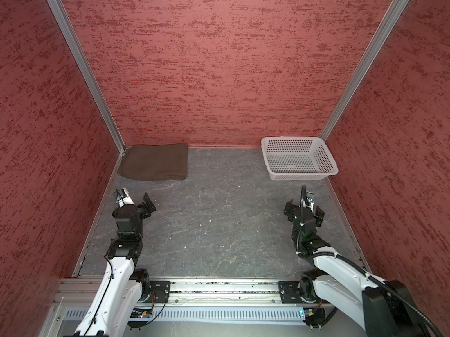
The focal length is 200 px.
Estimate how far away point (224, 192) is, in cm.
104.0
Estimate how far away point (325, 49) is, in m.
0.843
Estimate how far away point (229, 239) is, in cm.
88.6
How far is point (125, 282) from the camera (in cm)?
53.6
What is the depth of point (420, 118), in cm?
65.6
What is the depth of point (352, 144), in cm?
97.1
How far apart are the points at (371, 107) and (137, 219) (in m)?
1.027
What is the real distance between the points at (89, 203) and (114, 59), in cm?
65.7
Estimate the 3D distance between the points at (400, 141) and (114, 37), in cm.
114.3
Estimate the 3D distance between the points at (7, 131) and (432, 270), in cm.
130.5
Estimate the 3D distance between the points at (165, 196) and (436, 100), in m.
1.054
